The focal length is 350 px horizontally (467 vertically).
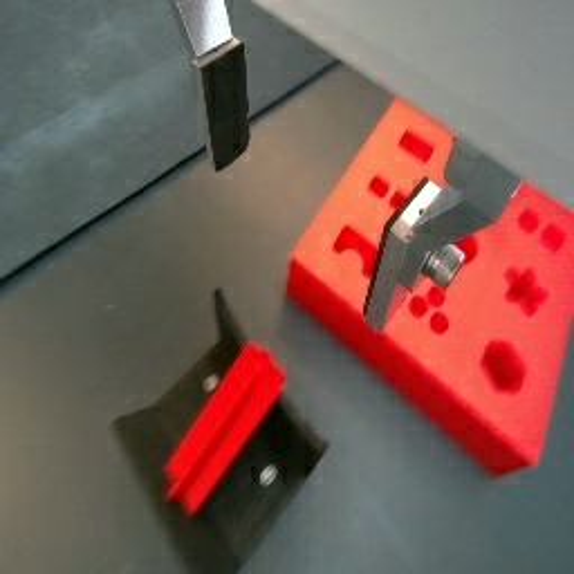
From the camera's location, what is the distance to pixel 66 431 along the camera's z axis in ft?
0.951

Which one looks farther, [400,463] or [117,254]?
[117,254]

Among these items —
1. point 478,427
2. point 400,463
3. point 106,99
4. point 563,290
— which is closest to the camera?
point 478,427

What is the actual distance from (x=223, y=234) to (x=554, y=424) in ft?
1.165

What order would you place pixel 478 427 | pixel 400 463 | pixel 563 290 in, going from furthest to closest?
pixel 563 290 > pixel 400 463 > pixel 478 427

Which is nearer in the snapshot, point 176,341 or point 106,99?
point 176,341

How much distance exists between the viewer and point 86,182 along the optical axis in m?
0.360

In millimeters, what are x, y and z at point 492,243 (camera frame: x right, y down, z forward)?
(209, -32, 342)

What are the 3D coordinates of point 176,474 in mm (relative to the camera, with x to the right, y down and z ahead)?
(-78, 105, 259)

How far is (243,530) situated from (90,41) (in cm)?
37.6

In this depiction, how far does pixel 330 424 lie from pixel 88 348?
0.742 ft

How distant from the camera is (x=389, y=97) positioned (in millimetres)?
497

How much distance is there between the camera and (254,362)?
0.240m

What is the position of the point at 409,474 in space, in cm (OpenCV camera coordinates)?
(11.1, 12.1, 30.0)

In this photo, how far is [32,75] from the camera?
0.330 metres

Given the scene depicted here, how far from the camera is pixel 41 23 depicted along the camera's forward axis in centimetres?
33.1

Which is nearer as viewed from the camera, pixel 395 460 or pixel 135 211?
pixel 395 460

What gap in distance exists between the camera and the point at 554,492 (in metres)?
0.304

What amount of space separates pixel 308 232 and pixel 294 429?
140mm

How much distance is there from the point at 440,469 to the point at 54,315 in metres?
0.368

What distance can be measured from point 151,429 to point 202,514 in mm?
65

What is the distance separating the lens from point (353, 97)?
1.603 ft

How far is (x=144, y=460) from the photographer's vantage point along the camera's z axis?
0.257 metres
